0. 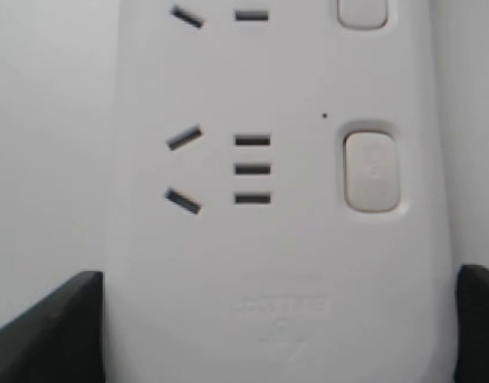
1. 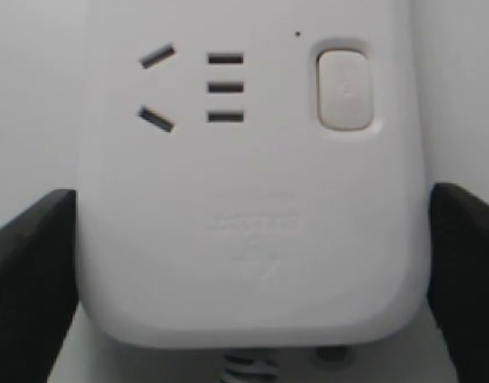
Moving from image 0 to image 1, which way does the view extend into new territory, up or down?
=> down
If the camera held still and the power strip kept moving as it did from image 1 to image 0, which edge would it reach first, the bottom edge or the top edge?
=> the bottom edge
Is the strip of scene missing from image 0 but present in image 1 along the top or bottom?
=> bottom
